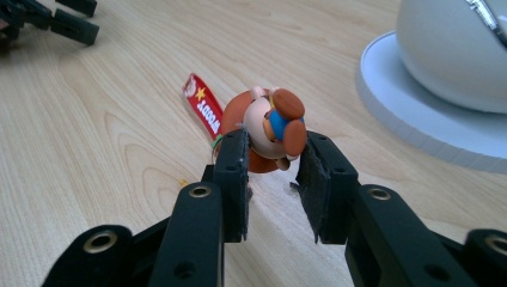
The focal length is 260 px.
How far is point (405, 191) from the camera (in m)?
0.165
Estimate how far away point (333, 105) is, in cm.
21.6
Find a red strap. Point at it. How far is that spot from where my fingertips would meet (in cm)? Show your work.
Where the fingertips would meet: at (273, 158), depth ≈ 11.2 cm
Red strap: at (203, 108), depth ≈ 20.2 cm
Ahead = object depth - fingertip depth = 20.2 - 11.2 = 9.0 cm
Right of the fingertips ≈ -4.7 cm
Down from the fingertips ≈ -3.4 cm
Total distance = √(ahead² + right² + down²) = √(9.0² + (-4.7)² + (-3.4)²) = 10.7 cm
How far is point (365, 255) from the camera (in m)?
0.069
